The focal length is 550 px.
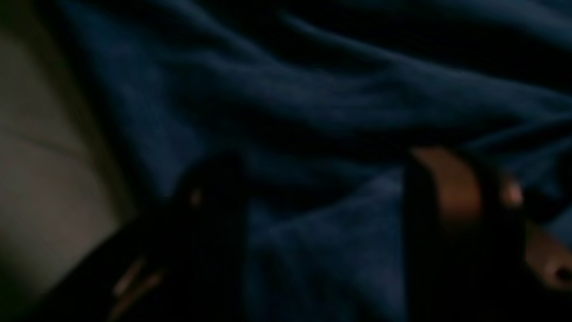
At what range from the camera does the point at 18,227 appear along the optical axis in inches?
7.60

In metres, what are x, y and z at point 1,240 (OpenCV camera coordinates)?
(-0.094, 0.027, 0.191)

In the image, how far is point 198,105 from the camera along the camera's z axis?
0.704ft

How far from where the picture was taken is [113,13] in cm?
23.5

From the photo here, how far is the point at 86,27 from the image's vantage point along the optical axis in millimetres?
230

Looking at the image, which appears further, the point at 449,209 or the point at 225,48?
the point at 225,48

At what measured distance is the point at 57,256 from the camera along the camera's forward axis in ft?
0.619

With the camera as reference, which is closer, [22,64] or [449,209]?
[449,209]

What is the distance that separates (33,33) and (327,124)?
0.121m

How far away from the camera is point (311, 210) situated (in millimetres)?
195

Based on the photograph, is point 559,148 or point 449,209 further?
point 559,148

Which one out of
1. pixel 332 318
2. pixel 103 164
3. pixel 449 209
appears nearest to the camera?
pixel 449 209

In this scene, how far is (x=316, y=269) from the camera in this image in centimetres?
16.6

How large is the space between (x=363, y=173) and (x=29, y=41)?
139mm

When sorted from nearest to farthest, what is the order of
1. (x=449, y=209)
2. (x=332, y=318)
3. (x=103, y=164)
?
(x=449, y=209), (x=332, y=318), (x=103, y=164)

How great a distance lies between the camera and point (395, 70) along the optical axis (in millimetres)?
219

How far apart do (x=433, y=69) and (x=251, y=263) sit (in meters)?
0.108

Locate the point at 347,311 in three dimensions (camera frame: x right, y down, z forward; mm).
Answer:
(19, 46, 161)

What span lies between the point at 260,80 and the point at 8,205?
0.099 meters

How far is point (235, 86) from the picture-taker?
0.216m

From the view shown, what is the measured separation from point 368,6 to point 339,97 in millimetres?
43

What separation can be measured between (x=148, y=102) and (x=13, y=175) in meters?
0.053

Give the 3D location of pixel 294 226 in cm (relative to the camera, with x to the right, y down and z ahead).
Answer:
(0.3, 2.1, 17.4)
